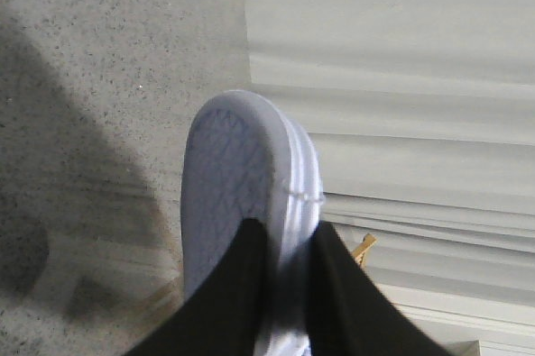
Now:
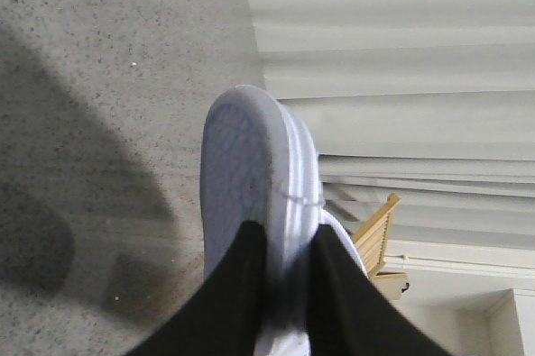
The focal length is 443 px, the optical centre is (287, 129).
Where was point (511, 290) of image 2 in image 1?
[476, 342]
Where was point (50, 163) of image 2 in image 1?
[55, 176]
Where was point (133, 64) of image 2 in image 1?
[140, 87]
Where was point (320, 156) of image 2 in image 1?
hidden
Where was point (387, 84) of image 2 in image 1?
[372, 126]
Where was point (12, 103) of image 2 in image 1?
[30, 115]
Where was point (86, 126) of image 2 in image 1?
[91, 143]
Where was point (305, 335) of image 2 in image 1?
moved
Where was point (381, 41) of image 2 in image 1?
[370, 84]
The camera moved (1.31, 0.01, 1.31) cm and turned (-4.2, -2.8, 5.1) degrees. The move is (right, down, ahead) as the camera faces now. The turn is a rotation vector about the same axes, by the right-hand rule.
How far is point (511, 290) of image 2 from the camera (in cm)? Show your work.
Match in image 1: (476, 342)
Lens distortion: small
With the camera's turn undone = (476, 342) rotated by (4.2, 2.8, -5.1) degrees = (513, 290)
Disparity in x = 513 − 511 = 2 px, too small to triangulate
Depth ≈ 148.9 cm
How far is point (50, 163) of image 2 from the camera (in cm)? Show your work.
Match in image 1: (55, 176)
Lens distortion: small
With the camera's turn undone = (55, 176) rotated by (4.2, 2.8, -5.1) degrees = (87, 162)
Disparity in x = 87 − 50 = 37 px
Pixels from centre = 87 − 287 = -200 px
Depth = (focal length × move right − pixels from centre × move ahead) ÷ disparity = (443 × 1.31 − (-200) × 1.31) ÷ 37 = (580.33 − (-262)) ÷ 37 = 842.33 ÷ 37 = 22.8 cm
